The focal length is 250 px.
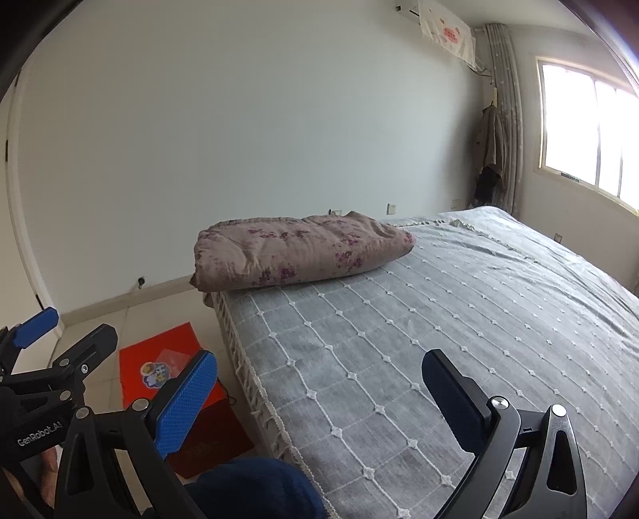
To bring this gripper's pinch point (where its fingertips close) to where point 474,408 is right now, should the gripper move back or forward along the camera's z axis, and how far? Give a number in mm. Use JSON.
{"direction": "back", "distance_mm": 65}

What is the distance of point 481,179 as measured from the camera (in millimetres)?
1917

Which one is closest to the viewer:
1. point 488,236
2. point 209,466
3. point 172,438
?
point 172,438

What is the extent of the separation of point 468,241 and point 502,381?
0.71m

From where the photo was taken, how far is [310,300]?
1.723ft

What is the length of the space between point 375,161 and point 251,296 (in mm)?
1422

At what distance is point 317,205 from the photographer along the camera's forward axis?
1489 millimetres

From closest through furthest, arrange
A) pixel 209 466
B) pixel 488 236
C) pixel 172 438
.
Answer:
pixel 172 438 < pixel 209 466 < pixel 488 236

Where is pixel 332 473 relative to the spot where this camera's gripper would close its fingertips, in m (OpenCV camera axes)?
(0.014, 0.193, 0.094)

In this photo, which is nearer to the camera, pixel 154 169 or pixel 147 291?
pixel 154 169

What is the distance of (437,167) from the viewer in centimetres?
182.3

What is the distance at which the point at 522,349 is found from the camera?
365 millimetres

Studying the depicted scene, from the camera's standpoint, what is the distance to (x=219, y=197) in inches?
46.40

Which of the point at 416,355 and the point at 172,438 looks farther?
the point at 416,355

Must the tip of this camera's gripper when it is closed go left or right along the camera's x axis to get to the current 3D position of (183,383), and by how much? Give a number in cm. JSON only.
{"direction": "left", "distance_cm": 5.6}

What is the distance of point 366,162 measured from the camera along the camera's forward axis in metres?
1.50

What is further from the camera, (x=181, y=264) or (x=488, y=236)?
(x=181, y=264)

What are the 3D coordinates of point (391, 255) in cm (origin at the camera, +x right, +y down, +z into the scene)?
(18.1, -6.2, 60.8)

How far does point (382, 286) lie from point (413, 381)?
27.6 centimetres

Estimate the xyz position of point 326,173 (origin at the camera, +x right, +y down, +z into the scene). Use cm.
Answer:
(4.0, -66.2, 141.6)

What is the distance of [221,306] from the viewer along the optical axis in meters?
0.56

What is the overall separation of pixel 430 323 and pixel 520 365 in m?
0.22

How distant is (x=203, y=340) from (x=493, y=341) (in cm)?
102.6

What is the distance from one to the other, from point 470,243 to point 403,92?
1.34m

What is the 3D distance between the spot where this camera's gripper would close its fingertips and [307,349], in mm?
289

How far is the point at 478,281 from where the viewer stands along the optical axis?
60.1 cm

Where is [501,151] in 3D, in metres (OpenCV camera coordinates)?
(1.702, -1.206, 1.588)
